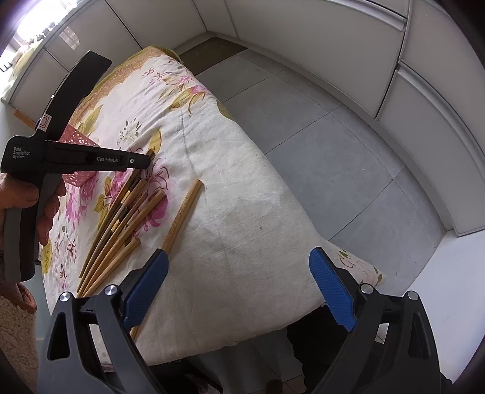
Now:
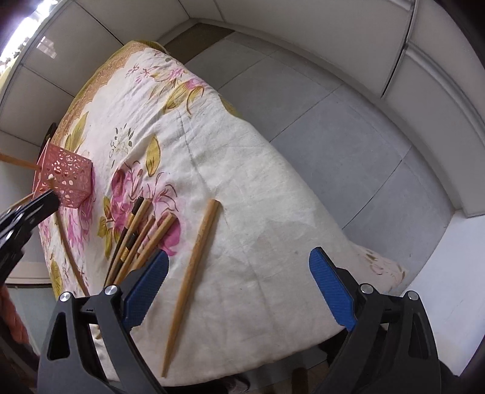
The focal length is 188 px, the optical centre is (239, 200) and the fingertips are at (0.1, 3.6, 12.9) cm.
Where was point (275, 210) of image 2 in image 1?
[246, 191]
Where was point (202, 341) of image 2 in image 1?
[169, 311]
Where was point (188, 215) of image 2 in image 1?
[175, 193]
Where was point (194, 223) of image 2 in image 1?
[179, 200]
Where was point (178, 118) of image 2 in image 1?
[180, 116]
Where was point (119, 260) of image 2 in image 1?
[109, 231]
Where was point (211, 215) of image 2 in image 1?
[193, 192]
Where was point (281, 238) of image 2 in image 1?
[249, 214]
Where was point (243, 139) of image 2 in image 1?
[229, 135]
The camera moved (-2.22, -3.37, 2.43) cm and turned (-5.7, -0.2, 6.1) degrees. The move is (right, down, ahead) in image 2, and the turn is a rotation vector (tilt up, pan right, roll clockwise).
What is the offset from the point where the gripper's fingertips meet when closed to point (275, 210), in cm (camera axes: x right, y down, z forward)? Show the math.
Same point in image 1: (246, 191)
Lens distortion: small
With the camera's turn undone = (246, 191) rotated by (5.7, 0.2, -6.1) degrees = (245, 171)
Parallax in y = 171 - 210 = -39 px
Pixels from centre = 171 - 200 = -29 px
Depth = (focal length * move down - pixels from centre * move ahead) / parallax = (188 * (-3.37) - (-29) * 2.43) / (-39) = (-633.56 - (-70.47)) / (-39) = -563.09 / (-39) = 14.4 cm
Right of the camera = (x - centre x) * depth / focal length = (275 - 239) * 14.4 / 188 = 2.8 cm
Down from the camera = (y - centre y) * depth / focal length = (210 - 200) * 14.4 / 188 = 0.8 cm
From the fingertips = (right, down, depth) - fingertips = (2.8, 0.8, 14.4) - (0.1, 3.6, 12.9) = (2.7, -2.8, 1.5) cm
Between the fingers? no
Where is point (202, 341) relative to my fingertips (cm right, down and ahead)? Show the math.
Same point in image 1: (169, 311)
Lens distortion: too large to triangulate
Estimated depth: about 14.1 cm
Right of the camera: about -3.6 cm
Down from the camera: about 13.7 cm
From the fingertips = (right, down, depth) - fingertips = (-3.6, 13.7, 14.1) - (0.1, 3.6, 12.9) = (-3.7, 10.1, 1.2) cm
Between the fingers? no
